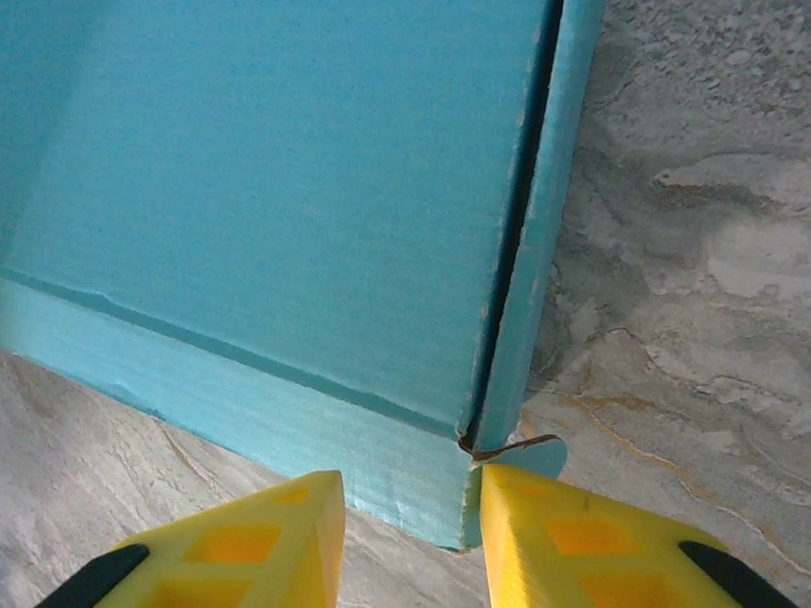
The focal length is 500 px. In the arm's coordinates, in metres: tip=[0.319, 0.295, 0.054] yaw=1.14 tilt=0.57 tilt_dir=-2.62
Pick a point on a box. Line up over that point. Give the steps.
Box: pixel (280, 212)
Spot straight below the gripper: (412, 491)
Error right in the image ≈ -0.031 m
Error up in the image ≈ 0.054 m
Image right, in the arm's axes = (cos(yaw), sin(yaw)) = (cos(1.14), sin(1.14)) = (0.418, 0.909)
Image up, in the arm's axes = (-sin(yaw), cos(yaw)) = (-0.909, 0.418)
Move = error right * image right + error up * image up = -0.031 * (0.418, 0.909) + 0.054 * (-0.909, 0.418) = (-0.062, -0.006) m
Goal = tip + move = (0.319, 0.295) + (-0.062, -0.006) = (0.257, 0.289) m
Distance to move = sqrt((-0.062)^2 + (-0.006)^2) = 0.062 m
Lined up before moving (within 0.02 m)? 0.062 >= 0.02, so no
